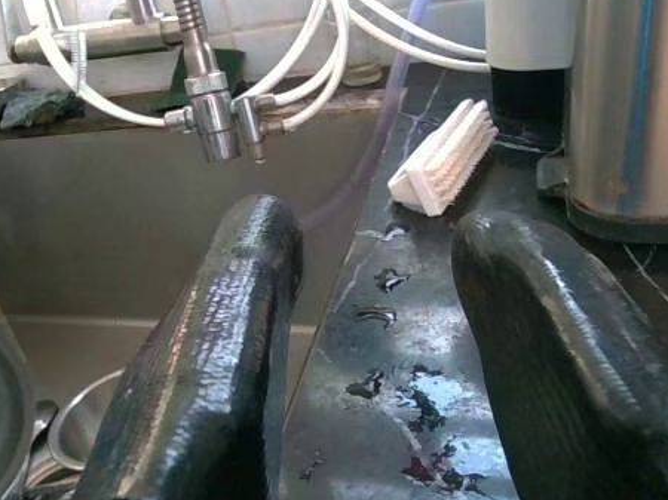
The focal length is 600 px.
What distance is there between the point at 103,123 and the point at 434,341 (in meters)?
0.413

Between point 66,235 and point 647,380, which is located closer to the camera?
point 647,380

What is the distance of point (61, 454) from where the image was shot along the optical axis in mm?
452

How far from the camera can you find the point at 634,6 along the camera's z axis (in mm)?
198

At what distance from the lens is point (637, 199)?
224mm

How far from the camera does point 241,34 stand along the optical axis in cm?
48.4

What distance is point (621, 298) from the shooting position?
0.228 ft

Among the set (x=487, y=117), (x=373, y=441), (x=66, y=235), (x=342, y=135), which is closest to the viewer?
(x=373, y=441)

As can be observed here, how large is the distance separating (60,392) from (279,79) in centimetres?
36.3

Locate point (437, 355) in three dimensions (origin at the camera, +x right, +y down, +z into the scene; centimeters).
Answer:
(3.3, 3.4, 19.5)

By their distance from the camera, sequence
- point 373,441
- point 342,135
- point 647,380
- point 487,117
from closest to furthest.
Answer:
point 647,380 < point 373,441 < point 487,117 < point 342,135

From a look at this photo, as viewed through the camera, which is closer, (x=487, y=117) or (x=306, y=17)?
(x=487, y=117)

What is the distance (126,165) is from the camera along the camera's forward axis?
51.5cm

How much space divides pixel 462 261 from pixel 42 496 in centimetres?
48.2

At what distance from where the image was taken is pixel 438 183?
0.875 feet

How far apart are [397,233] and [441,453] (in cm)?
11.9

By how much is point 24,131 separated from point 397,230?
425mm

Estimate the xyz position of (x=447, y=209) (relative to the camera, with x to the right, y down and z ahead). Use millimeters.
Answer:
(51, -19, 273)

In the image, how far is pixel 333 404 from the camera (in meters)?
0.186

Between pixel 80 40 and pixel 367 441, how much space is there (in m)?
0.412

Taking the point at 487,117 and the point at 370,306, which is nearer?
the point at 370,306

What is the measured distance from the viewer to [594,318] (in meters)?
0.066

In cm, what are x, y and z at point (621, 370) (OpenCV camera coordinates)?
(2.8, 1.2, 6.1)
